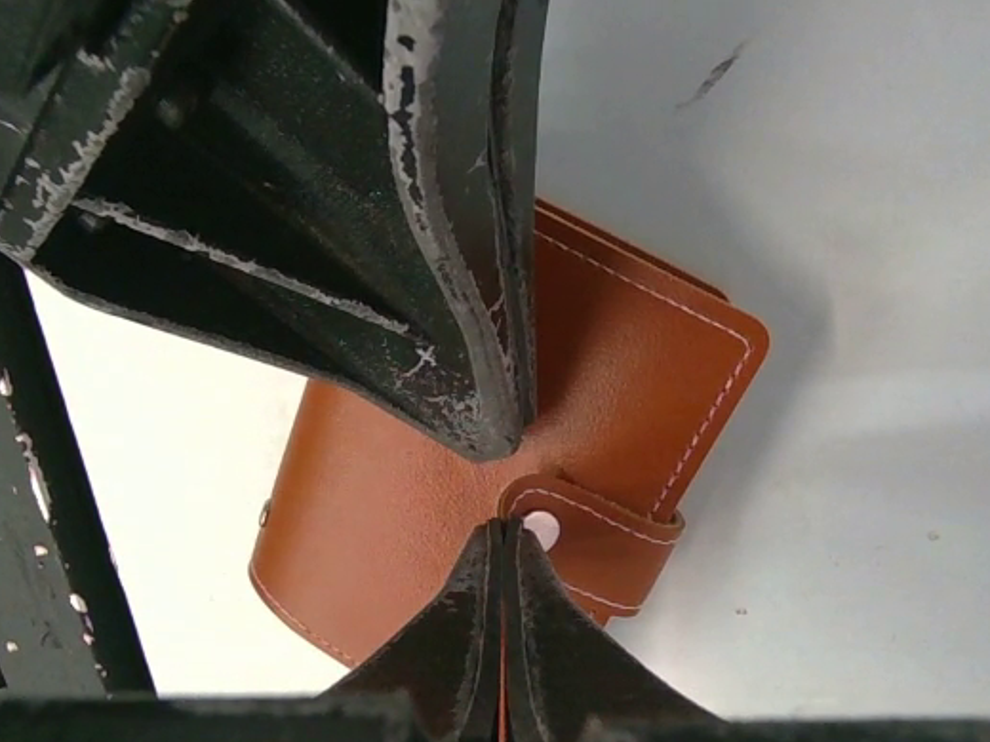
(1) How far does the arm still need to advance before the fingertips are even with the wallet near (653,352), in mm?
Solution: 20 millimeters
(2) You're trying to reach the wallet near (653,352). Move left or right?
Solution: Right
